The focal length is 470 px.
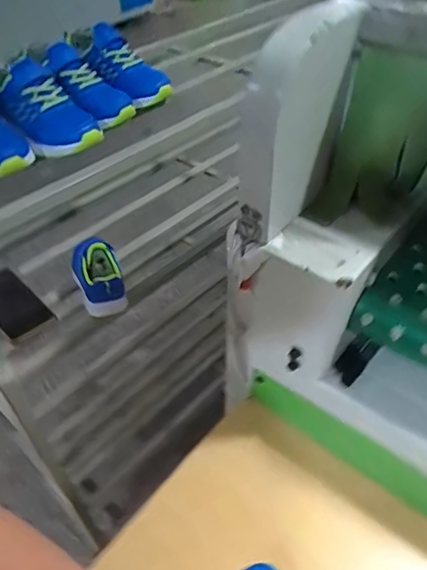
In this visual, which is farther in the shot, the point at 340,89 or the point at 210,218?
the point at 210,218

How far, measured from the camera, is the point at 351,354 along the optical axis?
1.977 ft

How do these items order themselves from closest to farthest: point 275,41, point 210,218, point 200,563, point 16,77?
point 275,41
point 200,563
point 16,77
point 210,218

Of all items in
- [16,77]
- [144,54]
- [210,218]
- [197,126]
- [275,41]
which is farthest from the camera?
[210,218]

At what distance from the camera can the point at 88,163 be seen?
595mm

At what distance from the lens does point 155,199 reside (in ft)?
3.163

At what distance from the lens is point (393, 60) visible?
0.461 meters

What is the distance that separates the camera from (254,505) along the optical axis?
57.0cm

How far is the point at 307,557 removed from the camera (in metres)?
0.560

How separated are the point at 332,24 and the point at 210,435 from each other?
1.692ft

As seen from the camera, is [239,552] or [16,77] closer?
[239,552]

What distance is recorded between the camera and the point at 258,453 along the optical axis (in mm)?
588

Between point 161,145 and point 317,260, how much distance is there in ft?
1.003

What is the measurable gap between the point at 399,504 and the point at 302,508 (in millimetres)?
124

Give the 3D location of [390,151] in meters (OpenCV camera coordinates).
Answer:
(0.192, -0.144, 0.512)

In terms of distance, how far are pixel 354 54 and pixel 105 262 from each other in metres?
0.416

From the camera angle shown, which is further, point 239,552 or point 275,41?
point 239,552

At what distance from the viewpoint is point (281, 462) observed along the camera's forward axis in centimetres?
58.8

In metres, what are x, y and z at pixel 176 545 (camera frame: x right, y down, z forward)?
(-0.045, 0.316, 0.556)

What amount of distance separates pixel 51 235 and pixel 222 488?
599 mm

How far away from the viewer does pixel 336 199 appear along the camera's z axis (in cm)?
56.9

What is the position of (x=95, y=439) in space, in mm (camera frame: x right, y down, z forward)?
(-328, 429, 1278)

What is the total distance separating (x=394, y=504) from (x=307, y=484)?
0.113 meters
